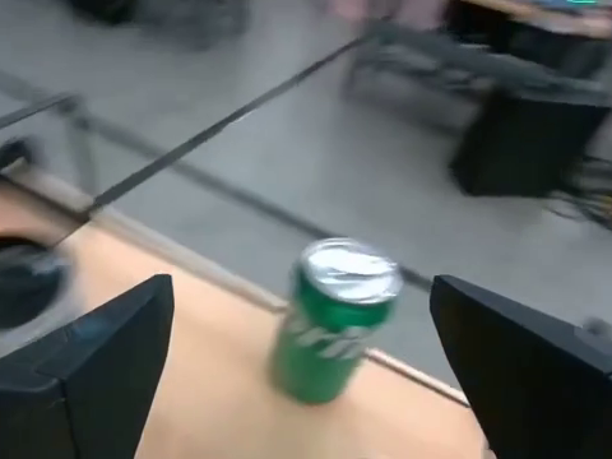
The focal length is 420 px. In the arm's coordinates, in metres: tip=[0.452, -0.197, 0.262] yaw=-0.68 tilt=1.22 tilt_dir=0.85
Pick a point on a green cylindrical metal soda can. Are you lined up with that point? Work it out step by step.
Green cylindrical metal soda can: pixel (334, 318)
Going straight down, the gripper lands: below the image
Offset right in the image ≈ 0.038 m
Offset up in the image ≈ 0.079 m
Image right, in the arm's axes = (cos(yaw), sin(yaw)) = (cos(-0.68), sin(-0.68)) = (0.778, -0.629)
Image up, in the arm's axes = (-sin(yaw), cos(yaw)) = (0.629, 0.778)
Move = offset right × image right + offset up × image up = 0.038 × (0.778, -0.629) + 0.079 × (0.629, 0.778) = (0.079, 0.038) m
New position = tip + move = (0.452, -0.197) + (0.079, 0.038) = (0.531, -0.159) m
Length of the move = √(0.079² + 0.038²) = 0.088 m
Lined up (within 0.02 m)? 0.088 ≥ 0.02, so no
